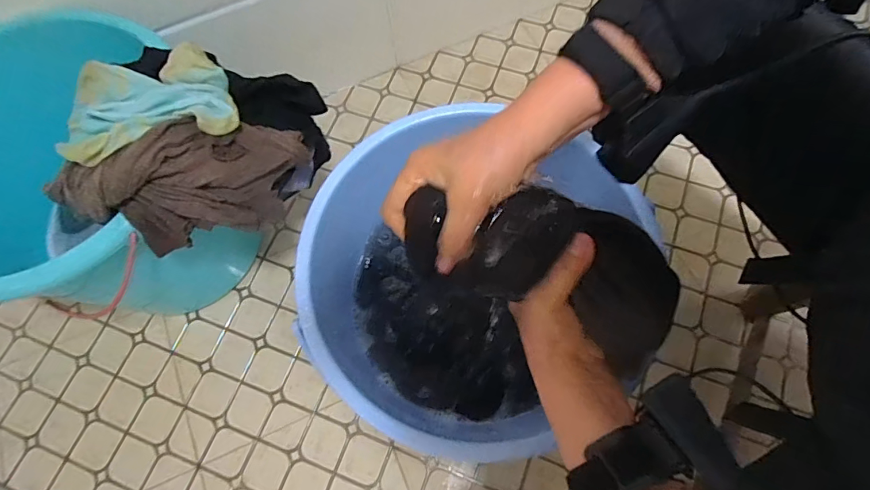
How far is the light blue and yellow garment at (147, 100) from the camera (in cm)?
45.5
